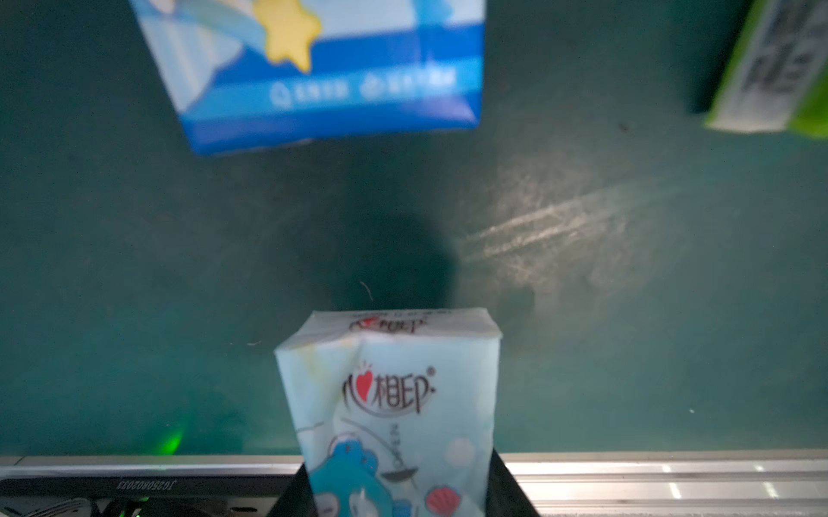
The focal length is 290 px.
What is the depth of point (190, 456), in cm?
15.9
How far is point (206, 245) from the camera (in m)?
0.09
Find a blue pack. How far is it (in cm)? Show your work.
Pixel: (277, 72)
Endpoints: (161, 77), (481, 77)
Size in pixels = 481 − 161 = 320 px
Real size ≈ 5.1 cm
Depth = focal length × real size ÷ size in pixels = 290 × 5.1 ÷ 320 = 4.6 cm
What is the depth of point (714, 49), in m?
0.06
